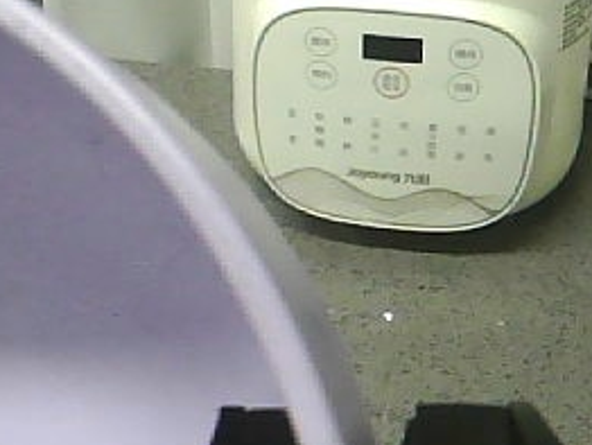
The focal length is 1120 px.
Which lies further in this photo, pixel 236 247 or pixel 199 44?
pixel 199 44

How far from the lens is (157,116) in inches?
3.81

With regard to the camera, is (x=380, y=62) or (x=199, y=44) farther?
(x=199, y=44)

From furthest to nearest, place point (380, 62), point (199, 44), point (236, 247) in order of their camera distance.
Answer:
1. point (199, 44)
2. point (380, 62)
3. point (236, 247)

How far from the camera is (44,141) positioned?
0.137m

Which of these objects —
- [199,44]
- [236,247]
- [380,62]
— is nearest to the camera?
[236,247]

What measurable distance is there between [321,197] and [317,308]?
1.699ft

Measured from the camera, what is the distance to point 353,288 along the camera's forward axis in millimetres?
606

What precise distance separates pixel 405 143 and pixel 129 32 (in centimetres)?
30.3

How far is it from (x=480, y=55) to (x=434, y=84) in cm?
2.8

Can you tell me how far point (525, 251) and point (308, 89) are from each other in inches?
6.19

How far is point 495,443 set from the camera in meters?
0.107

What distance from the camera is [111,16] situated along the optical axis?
2.627 feet

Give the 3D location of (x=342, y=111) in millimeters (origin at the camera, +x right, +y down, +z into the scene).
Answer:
(24, -57, 576)

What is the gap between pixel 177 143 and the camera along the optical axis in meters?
0.096

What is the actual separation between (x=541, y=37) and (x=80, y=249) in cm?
43.2

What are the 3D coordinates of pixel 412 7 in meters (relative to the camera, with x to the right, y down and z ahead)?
(0.056, -0.104, 0.533)

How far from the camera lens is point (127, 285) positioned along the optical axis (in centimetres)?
14.5

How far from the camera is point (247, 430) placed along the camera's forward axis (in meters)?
0.109

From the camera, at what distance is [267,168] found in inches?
24.04

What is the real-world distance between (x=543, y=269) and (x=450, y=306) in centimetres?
6.0

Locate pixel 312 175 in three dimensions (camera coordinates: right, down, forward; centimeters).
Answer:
(0.9, -2.6, 60.5)
